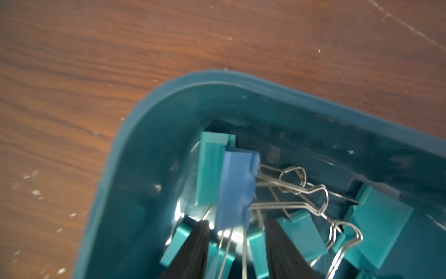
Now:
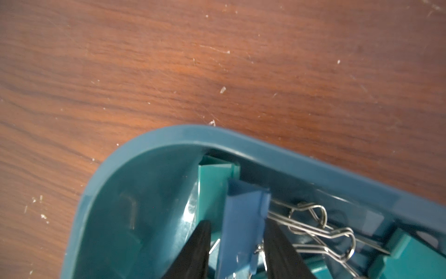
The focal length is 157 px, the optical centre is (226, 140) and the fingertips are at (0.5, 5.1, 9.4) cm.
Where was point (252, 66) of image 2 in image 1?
[250, 51]
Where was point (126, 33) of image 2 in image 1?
[135, 16]
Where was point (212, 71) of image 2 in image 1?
[215, 54]
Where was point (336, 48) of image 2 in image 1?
[317, 40]
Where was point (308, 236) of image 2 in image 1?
[291, 194]
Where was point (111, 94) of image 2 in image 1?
[118, 71]
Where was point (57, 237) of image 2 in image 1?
[51, 214]
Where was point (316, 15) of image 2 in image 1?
[302, 13]
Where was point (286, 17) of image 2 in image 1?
[279, 13]
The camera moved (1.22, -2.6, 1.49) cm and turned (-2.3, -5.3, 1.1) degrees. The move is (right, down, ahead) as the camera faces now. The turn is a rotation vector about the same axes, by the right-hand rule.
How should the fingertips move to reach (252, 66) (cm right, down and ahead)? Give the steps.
Match in image 1: (250, 51)
Lens distortion: small, but non-square pixels can throw off triangulation
Estimated depth ≈ 11.1 cm
Right of the camera ≈ 1.8 cm
Down from the camera ≈ -4.9 cm
Offset = (right, down, depth) − fingertips = (1.8, -4.9, 11.1) − (0.5, 5.1, 9.4) = (1.3, -10.0, 1.7) cm
If I closed now, would that point be between the fingertips? no
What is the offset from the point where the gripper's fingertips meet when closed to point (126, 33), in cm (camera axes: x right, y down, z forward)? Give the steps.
Match in image 1: (135, 16)
Lens distortion: small
Without the rotation = (135, 16) rotated by (2.3, 5.3, -1.1) degrees = (149, 14)
Shift in x = 149 − 126 = 23 px
Pixels from centre = 149 − 226 = -77 px
Depth = (focal length × move right − pixels from centre × move ahead) ÷ shift = (157 × 1.22 − (-77) × 1.49) ÷ 23 = (191.54 − (-114.73)) ÷ 23 = 306.27 ÷ 23 = 13.3 cm
Right of the camera ≈ -8.6 cm
Down from the camera ≈ -8.5 cm
Offset = (right, down, depth) − fingertips = (-8.6, -8.5, 13.3) − (0.5, 5.1, 9.4) = (-9.1, -13.6, 3.9) cm
If I closed now, would that point be between the fingertips? no
